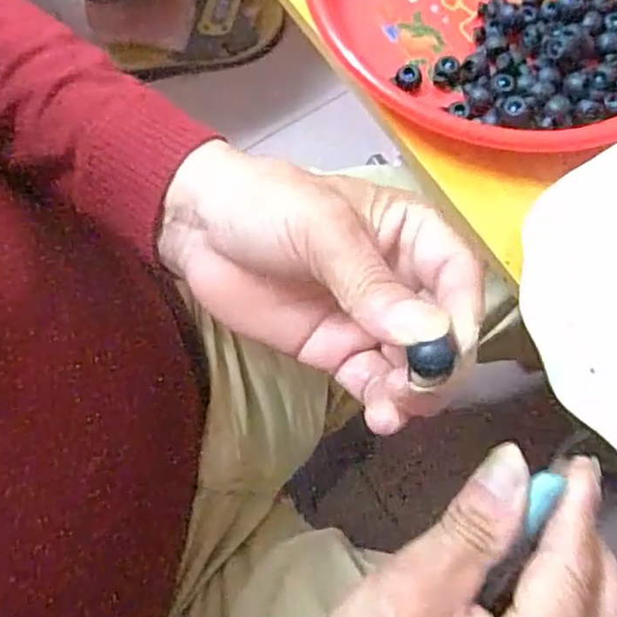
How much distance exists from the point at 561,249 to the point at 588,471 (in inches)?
6.03

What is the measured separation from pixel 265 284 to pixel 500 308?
238 mm

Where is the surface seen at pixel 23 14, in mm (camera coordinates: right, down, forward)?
(-137, -142, 326)

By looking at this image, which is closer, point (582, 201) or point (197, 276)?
point (197, 276)

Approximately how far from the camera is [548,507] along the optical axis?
0.23 meters

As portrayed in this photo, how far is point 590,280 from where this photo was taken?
35.9cm

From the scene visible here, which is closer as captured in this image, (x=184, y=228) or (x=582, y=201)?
(x=184, y=228)

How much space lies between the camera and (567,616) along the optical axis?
0.681 feet

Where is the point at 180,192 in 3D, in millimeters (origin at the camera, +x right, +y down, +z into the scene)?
(-51, -47, 272)

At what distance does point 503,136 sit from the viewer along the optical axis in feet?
1.19

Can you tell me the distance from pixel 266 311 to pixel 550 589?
5.57 inches

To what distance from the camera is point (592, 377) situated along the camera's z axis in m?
0.34

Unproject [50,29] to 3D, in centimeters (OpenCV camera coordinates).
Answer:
(-12.4, -13.5, 32.4)

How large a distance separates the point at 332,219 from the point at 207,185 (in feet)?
0.19

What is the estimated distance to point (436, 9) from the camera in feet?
1.37

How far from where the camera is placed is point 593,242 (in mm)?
362

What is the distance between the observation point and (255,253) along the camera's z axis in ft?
0.83

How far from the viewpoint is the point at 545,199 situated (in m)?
0.36

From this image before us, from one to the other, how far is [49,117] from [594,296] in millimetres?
282

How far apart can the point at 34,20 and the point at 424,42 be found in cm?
22.2
